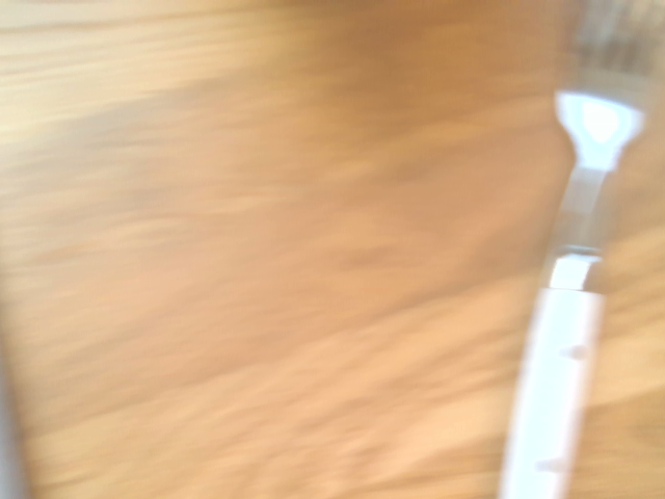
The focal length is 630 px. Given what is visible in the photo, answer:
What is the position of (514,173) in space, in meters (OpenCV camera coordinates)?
(0.063, -0.025, 0.221)

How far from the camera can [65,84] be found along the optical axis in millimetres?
222

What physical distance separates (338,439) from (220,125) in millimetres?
117

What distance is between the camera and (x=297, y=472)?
22.0 cm

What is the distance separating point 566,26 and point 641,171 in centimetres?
5.7

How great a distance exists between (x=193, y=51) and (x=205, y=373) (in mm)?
113

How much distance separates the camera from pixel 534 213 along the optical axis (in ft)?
0.724

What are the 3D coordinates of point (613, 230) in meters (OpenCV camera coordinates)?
(0.097, -0.005, 0.220)

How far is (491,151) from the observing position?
0.222m

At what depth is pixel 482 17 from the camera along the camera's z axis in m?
0.223

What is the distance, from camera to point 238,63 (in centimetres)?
22.2

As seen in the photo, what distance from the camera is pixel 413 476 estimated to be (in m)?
0.220

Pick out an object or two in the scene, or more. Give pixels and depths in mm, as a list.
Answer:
- fork (566, 311): 220 mm

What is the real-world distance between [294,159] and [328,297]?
5.0 centimetres

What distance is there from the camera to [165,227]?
22.1 cm
